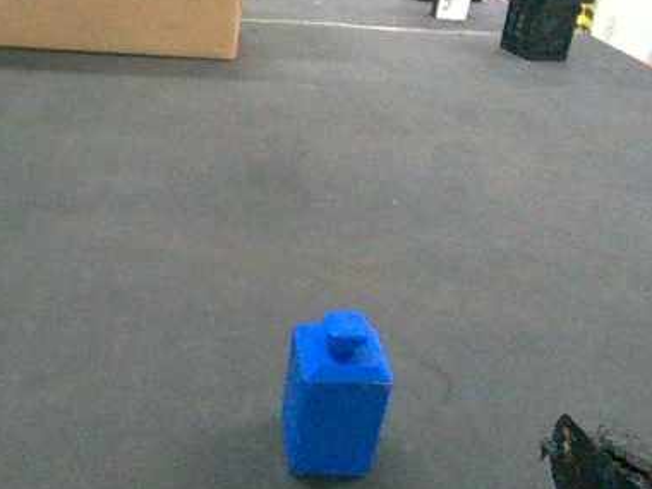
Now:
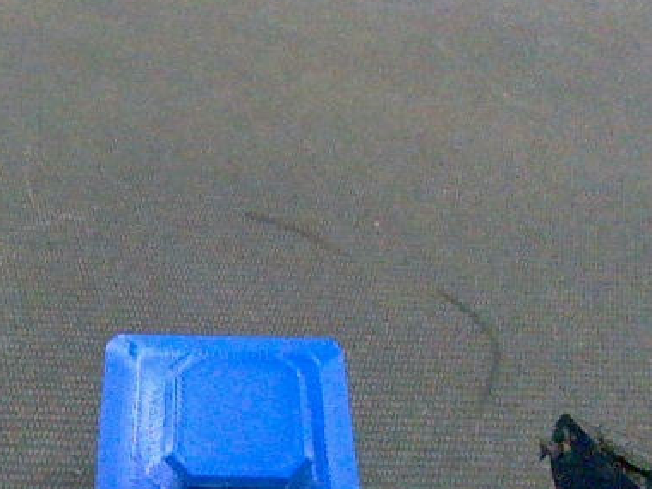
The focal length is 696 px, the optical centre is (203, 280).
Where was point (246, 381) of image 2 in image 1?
[350, 319]
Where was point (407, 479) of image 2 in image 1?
[413, 424]
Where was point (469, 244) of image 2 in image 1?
[433, 343]
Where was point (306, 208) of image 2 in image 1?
hidden
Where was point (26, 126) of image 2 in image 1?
[207, 296]
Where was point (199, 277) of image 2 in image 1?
hidden
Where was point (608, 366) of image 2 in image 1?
[505, 388]
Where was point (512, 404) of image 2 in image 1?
[459, 400]
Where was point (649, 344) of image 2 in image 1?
[525, 380]
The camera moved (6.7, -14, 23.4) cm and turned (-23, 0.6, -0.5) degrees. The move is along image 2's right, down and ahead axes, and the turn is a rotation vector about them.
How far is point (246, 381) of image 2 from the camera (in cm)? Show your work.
Same point in image 1: (350, 319)
Lens distortion: small
Corrected for the turn = (350, 319) rotated by (23, -0.6, 0.5) degrees = (352, 31)
Shift in y = 31 − 381 = -350 px
Pixels from centre = 31 − 280 = -249 px
Depth = (focal length × move down − pixels from centre × move ahead) ÷ shift = (696 × (-14) − (-249) × 23.4) ÷ (-350) = (-9744 − (-5826.6)) ÷ (-350) = -3917.4 ÷ (-350) = 11.2 cm
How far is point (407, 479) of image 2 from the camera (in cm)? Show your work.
Same point in image 1: (413, 424)
Lens distortion: small
Corrected for the turn = (413, 424) rotated by (23, -0.6, 0.5) degrees = (405, 143)
Shift in y = 143 − 479 = -336 px
Pixels from centre = 143 − 280 = -137 px
Depth = (focal length × move down − pixels from centre × move ahead) ÷ shift = (696 × (-14) − (-137) × 23.4) ÷ (-336) = (-9744 − (-3205.8)) ÷ (-336) = -6538.2 ÷ (-336) = 19.5 cm
